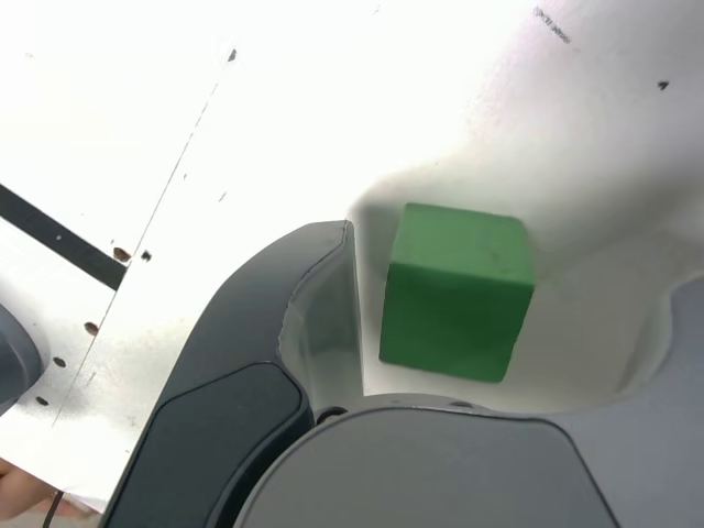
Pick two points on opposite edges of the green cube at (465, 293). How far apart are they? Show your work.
True size ~ 3.9 cm
Edges: (386, 281), (528, 304)
Size in the image = sqrt((528 - 386)**2 + (304 - 281)**2) = 144 px
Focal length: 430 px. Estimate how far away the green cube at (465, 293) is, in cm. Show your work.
Depth = focal length * true size / size in the image = 430 * 3.9 / 144 = 11.6 cm
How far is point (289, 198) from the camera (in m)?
0.162
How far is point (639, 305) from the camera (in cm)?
15.1
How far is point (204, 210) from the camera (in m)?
0.174
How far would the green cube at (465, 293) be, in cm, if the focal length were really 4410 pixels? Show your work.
Depth = focal length * true size / size in the image = 4410 * 3.9 / 144 = 119.4 cm
